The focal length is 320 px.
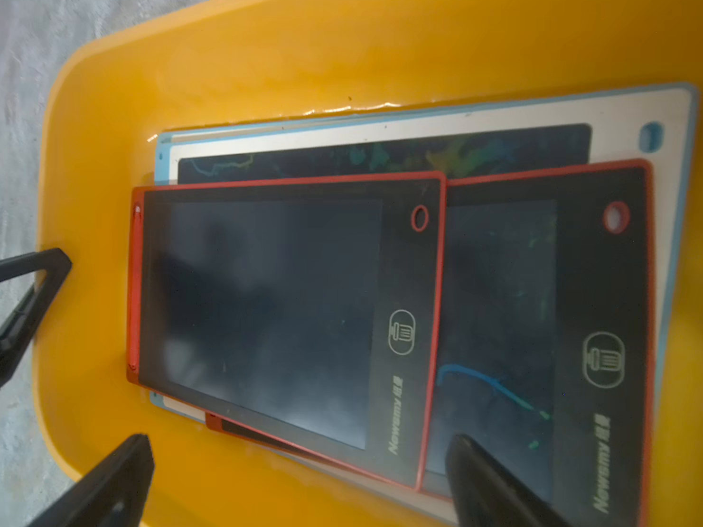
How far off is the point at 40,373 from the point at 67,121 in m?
0.159

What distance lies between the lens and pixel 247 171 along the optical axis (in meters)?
0.187

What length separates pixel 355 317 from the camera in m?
0.164

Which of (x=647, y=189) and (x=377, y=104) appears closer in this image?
(x=647, y=189)

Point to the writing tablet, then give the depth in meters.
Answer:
(285,321), 0.177 meters

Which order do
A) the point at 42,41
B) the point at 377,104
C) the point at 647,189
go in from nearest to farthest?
1. the point at 647,189
2. the point at 377,104
3. the point at 42,41

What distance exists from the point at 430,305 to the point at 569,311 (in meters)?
0.051

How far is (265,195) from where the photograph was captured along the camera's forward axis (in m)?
0.180

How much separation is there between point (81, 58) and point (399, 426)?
0.261 m

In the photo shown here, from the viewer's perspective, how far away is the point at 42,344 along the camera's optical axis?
0.618 ft

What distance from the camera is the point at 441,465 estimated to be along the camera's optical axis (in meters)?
0.153

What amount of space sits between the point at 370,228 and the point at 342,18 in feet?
0.271

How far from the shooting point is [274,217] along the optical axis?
0.178m

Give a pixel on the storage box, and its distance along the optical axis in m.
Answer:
(311,60), 0.153 m

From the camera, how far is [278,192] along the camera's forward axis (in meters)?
0.177

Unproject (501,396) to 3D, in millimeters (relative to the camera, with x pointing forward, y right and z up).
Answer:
(148, 63, -54)

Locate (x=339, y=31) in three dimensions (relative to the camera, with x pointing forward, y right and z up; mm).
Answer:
(137, -6, 91)

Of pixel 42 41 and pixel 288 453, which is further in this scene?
pixel 42 41

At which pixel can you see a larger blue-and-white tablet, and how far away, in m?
(385,143), 0.163 m

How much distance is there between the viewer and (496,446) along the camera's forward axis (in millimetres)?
148
